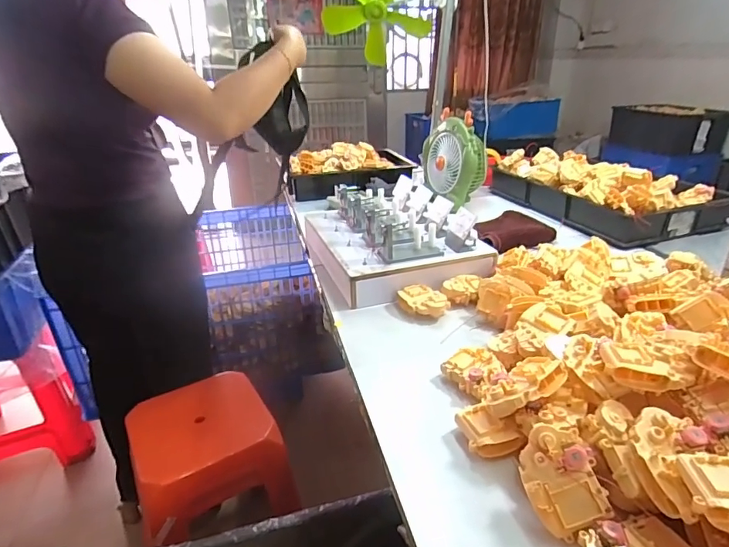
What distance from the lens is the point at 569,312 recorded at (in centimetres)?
71.6

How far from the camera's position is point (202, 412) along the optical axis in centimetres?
100.1

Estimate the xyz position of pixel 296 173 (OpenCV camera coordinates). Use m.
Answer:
(-0.220, -0.325, 1.480)

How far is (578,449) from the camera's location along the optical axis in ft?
1.450

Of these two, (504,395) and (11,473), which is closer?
(504,395)

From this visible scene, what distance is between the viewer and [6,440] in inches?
55.35

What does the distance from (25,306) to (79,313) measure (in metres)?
0.298

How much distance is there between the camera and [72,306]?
1060mm

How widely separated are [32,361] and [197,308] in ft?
2.031

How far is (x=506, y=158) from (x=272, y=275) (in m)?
0.840

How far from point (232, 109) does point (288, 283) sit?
662 millimetres

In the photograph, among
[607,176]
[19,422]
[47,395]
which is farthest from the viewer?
[19,422]

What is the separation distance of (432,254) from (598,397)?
452 mm

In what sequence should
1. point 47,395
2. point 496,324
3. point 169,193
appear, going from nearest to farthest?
point 496,324, point 169,193, point 47,395

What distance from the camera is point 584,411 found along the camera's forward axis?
0.515 metres

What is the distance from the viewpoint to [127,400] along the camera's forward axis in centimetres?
120.4

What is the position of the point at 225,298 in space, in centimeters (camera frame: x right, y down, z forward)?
(-40.3, 7.3, 133.9)

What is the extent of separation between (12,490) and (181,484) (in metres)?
0.942

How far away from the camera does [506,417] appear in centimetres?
53.6

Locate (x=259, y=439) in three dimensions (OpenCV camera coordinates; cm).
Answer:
(-21.4, 33.8, 93.2)

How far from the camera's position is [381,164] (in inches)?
60.59

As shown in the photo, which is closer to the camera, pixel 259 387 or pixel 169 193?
pixel 169 193

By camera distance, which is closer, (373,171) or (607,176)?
(607,176)
